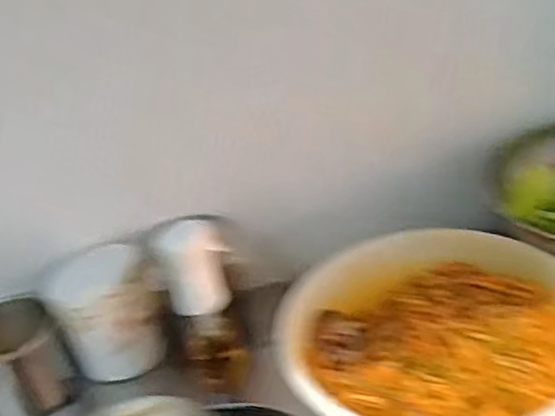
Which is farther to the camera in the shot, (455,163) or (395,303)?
(455,163)

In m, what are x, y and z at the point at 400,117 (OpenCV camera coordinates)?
(0.213, -0.157, 1.205)

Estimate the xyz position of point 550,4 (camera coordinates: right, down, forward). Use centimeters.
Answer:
(41.6, -31.1, 104.1)

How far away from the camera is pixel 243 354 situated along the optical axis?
2.931 feet

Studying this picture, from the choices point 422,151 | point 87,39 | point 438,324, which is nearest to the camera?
point 438,324

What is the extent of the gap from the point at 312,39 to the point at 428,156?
28.3 centimetres

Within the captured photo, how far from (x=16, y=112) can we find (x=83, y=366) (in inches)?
16.94

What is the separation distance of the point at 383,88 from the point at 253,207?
313mm

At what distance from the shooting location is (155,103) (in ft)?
3.880

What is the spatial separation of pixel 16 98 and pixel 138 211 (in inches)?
10.08

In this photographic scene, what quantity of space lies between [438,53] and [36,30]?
615 mm

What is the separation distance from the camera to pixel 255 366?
2.924ft

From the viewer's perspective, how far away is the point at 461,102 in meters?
1.169

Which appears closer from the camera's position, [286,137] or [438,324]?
[438,324]

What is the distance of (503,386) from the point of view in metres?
0.701

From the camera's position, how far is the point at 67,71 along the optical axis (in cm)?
110.7

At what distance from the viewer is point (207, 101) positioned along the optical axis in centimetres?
119.2

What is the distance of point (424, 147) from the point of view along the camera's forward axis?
121.0 centimetres

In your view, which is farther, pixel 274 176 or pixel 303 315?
pixel 274 176

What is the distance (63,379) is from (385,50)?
700 mm

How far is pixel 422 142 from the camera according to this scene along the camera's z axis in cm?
120.8

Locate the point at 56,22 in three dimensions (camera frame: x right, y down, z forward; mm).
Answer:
(-315, -266, 1057)

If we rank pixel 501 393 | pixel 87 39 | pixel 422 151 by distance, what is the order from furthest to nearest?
1. pixel 422 151
2. pixel 87 39
3. pixel 501 393
